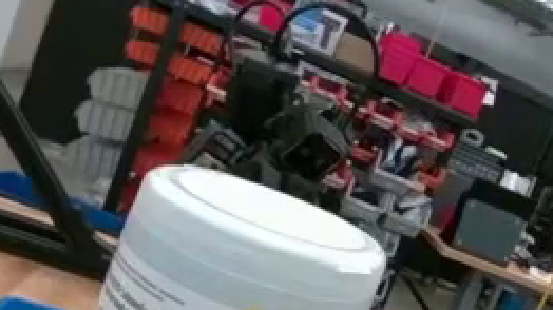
camera to point (x=100, y=28) distance pls
(in m) Digits only.
4.05

camera to point (x=549, y=136) distance pls
(in m) Digits only.
4.61

camera to point (x=444, y=169) distance pls
(in m) Digits only.
2.34

camera to point (x=385, y=214) distance pls
(in m) Digits only.
2.26

camera to point (x=102, y=93) distance pls
(in m) Digits only.
2.89

